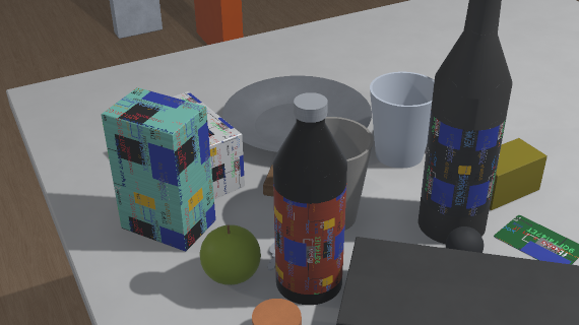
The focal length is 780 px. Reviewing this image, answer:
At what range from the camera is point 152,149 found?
2.607 ft

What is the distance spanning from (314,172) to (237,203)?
0.247 meters

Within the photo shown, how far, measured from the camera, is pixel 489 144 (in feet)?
2.599

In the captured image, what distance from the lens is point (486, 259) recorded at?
77.4 centimetres

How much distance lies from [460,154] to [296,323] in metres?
0.240

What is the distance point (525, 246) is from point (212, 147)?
0.366m

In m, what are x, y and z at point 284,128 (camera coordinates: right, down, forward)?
(-0.006, -0.046, 1.058)

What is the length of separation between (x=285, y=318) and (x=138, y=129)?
9.49 inches

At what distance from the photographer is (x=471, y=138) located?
2.571 ft

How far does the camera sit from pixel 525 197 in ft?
3.065

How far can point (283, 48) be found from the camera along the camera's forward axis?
1264mm

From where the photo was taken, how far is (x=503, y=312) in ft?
2.343

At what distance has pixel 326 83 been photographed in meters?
1.123

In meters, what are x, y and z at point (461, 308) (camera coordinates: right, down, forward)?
(0.159, 0.135, 0.719)

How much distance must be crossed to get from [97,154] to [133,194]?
0.634ft

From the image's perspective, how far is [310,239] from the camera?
29.09 inches

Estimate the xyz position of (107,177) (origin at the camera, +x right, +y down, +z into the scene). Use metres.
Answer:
(-0.230, 0.018, 0.976)
